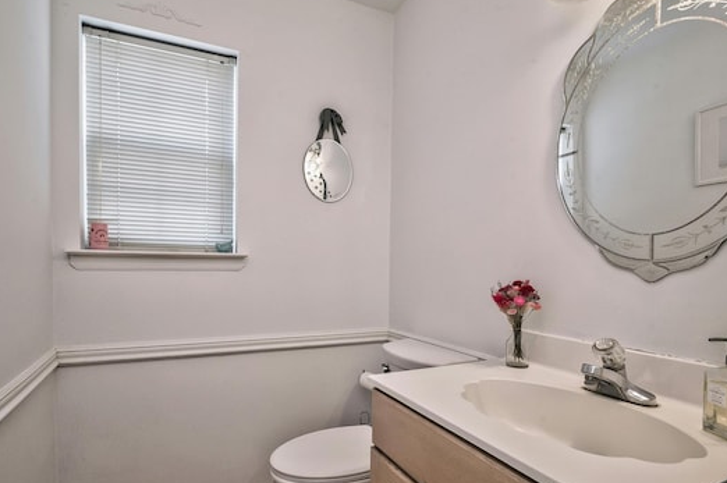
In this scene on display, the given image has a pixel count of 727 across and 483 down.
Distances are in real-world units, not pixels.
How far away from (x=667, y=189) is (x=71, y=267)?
6.63 ft

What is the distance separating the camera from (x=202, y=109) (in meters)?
1.77

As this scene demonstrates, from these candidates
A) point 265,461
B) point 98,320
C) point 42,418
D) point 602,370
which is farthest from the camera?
point 265,461

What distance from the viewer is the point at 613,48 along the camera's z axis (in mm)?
1105

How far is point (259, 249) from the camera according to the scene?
1.80 metres

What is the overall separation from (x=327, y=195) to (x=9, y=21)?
1309mm

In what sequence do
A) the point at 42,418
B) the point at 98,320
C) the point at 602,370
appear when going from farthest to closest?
the point at 98,320 → the point at 42,418 → the point at 602,370

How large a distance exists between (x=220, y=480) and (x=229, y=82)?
191 centimetres

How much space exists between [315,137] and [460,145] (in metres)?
0.74

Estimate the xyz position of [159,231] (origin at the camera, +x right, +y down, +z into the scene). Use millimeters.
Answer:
(-943, -44, 1660)

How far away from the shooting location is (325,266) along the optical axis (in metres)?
1.96

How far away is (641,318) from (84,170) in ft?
6.66

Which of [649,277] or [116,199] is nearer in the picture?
[649,277]

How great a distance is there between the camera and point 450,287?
1672mm

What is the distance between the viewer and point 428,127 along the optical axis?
1864 mm

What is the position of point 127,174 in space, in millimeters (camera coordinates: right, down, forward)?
(-1054, -296, 1605)

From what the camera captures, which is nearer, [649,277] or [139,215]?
[649,277]

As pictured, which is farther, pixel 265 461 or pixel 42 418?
pixel 265 461

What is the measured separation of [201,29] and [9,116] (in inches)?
38.9

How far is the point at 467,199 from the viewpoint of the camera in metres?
1.61

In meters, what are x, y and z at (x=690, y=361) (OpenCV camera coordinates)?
(0.76, 0.28, 0.90)

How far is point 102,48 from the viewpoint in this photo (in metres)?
1.57

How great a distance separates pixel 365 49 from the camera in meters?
2.10
